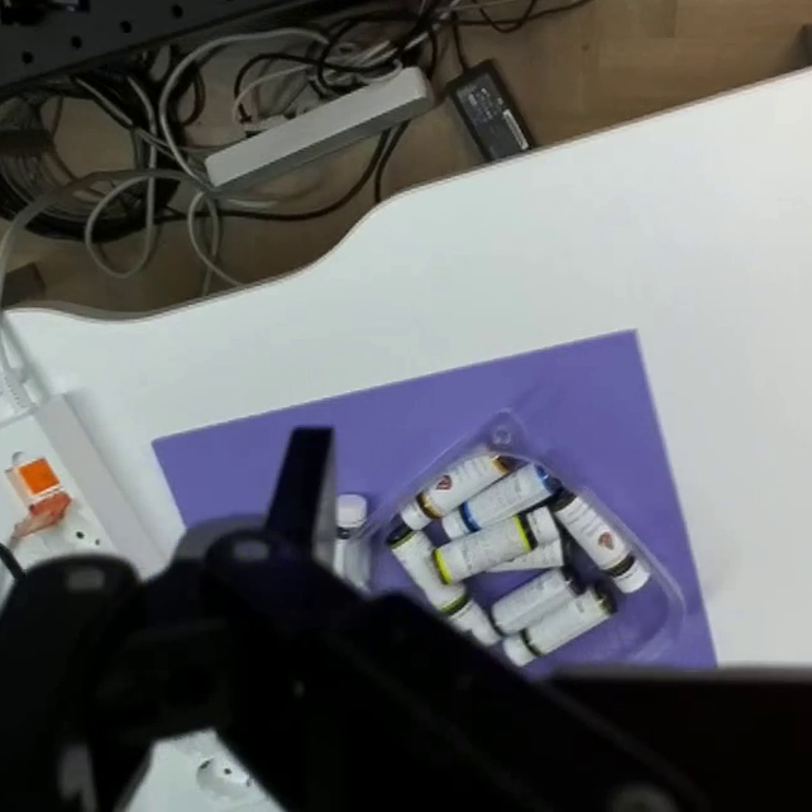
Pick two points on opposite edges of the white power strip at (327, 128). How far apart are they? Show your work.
True span ≈ 32.0 cm
Edges: (210, 180), (428, 84)
Apparent span = √((428 − 210)² + (180 − 84)²) = 238 px
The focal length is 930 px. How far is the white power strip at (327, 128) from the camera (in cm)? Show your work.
Distance = focal length × true span ÷ apparent span = 930 × 32.0 ÷ 238 = 125.0 cm
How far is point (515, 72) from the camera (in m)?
1.220
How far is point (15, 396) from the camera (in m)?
0.605
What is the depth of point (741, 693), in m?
0.094
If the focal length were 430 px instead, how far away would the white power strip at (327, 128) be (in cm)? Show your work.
Distance = focal length × true span ÷ apparent span = 430 × 32.0 ÷ 238 = 57.8 cm
